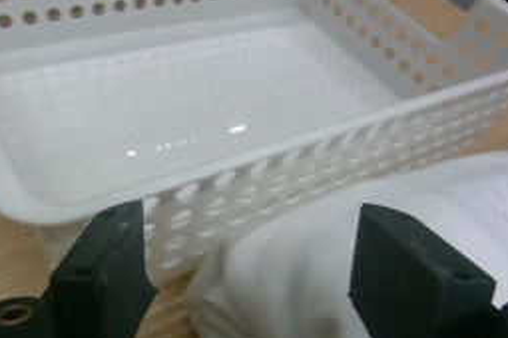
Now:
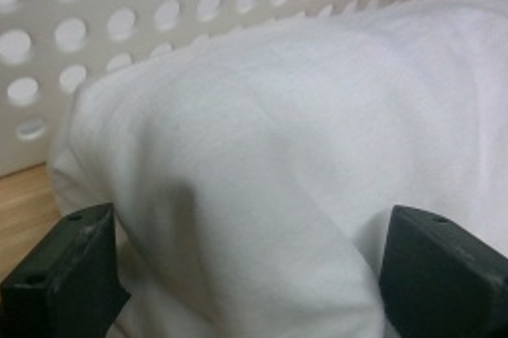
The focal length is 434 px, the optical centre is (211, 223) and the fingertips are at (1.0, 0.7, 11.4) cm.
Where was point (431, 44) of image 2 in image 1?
[482, 203]
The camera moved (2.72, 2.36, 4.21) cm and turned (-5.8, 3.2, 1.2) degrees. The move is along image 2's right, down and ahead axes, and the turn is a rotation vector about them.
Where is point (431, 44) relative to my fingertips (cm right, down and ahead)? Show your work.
Same point in image 1: (482, 203)
Lens distortion: small
With the camera's turn undone = (482, 203) rotated by (5.8, -3.2, -1.2) degrees = (451, 155)
Disparity in y = 155 − 44 = 111 px
Pixels from centre = 155 − 223 = -68 px
Depth = (focal length × move down − pixels from centre × move ahead) / disparity = (434 × 2.36 − (-68) × 4.21) / 111 = (1024.24 − (-286.28)) / 111 = 1310.52 / 111 = 11.8 cm
Right of the camera = (x − centre x) × depth / focal length = (431 − 211) × 11.8 / 434 = 6.0 cm
Down from the camera = (y − centre y) × depth / focal length = (44 − 223) × 11.8 / 434 = -4.9 cm
Offset = (right, down, depth) − fingertips = (6.0, -4.9, 11.8) − (1.0, 0.7, 11.4) = (5.0, -5.6, 0.4) cm
Would the fingertips close on that exact spot? no
